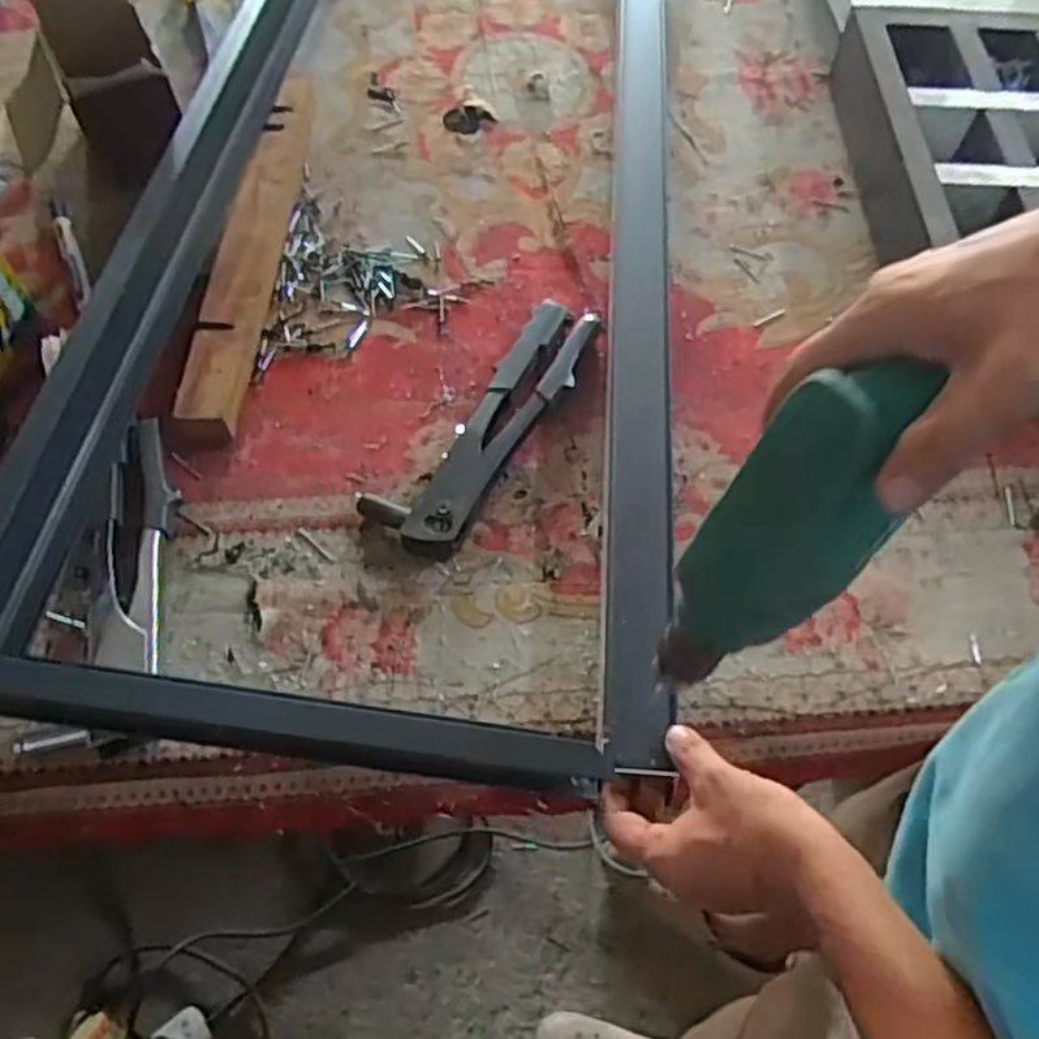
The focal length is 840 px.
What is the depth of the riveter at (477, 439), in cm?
64.7
